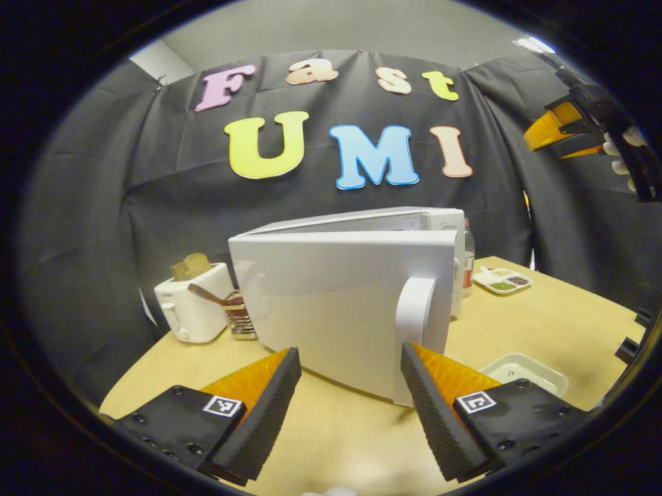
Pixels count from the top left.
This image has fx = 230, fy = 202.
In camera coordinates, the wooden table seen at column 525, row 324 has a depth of 31.4 centimeters.
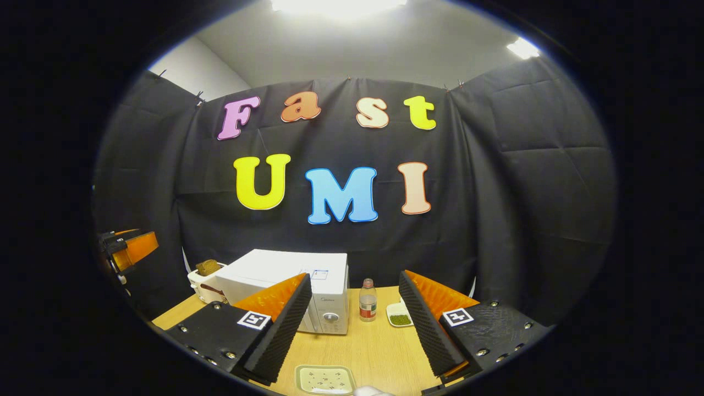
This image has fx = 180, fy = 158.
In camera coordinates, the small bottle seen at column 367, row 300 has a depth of 47.0 centimeters.
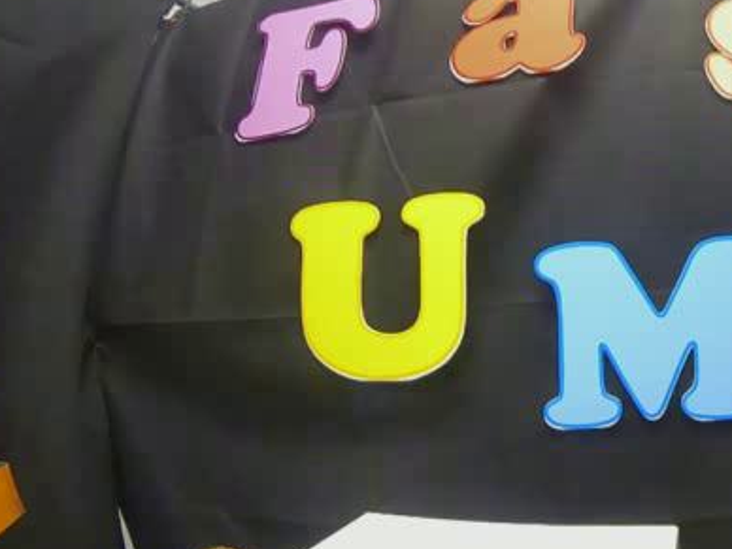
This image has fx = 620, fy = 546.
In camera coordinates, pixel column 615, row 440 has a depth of 75.1 centimeters.
